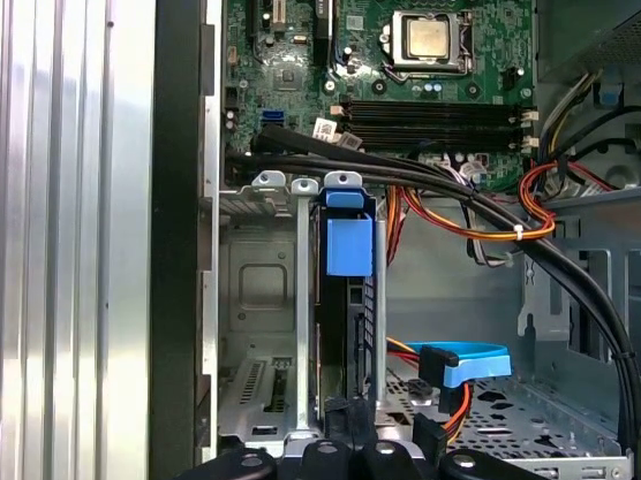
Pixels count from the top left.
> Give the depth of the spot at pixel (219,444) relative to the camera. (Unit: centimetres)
19.9
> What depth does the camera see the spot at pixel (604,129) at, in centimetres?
37.4
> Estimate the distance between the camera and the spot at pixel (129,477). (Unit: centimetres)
35.7
